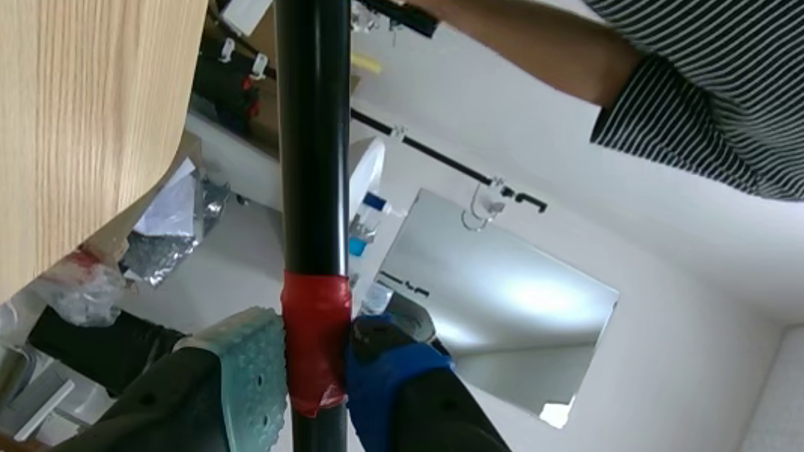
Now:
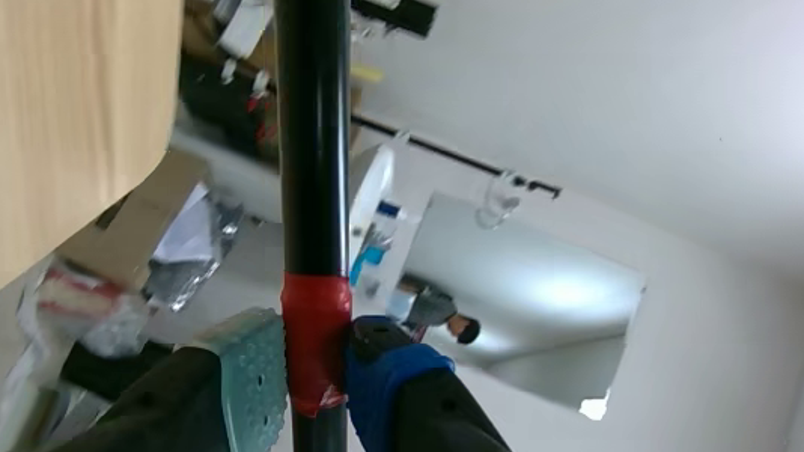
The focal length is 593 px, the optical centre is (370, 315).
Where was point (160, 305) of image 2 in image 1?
[136, 278]
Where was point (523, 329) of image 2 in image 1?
[493, 328]
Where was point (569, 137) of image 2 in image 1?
[560, 149]
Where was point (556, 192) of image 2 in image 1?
[542, 206]
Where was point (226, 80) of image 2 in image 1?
[225, 58]
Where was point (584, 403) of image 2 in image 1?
[546, 407]
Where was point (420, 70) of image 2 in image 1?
[420, 66]
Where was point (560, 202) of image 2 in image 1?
[545, 215]
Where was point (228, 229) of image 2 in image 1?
[212, 207]
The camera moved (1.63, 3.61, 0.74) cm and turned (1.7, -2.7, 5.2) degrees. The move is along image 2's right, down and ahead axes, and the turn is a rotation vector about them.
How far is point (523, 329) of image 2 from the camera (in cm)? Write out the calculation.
In image 1: (493, 328)
Lens distortion: small
Corrected for the turn = (493, 328) rotated by (-1.7, 2.7, -5.2) degrees = (524, 333)
Parallax in y = 333 − 329 = 4 px, too small to triangulate
Depth by eye ≈ 232.8 cm
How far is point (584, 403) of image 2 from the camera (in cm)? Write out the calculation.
In image 1: (546, 407)
Lens distortion: small
Corrected for the turn = (546, 407) rotated by (-1.7, 2.7, -5.2) degrees = (586, 409)
Parallax in y = 409 − 403 = 6 px, too small to triangulate
Depth by eye ≈ 226.7 cm
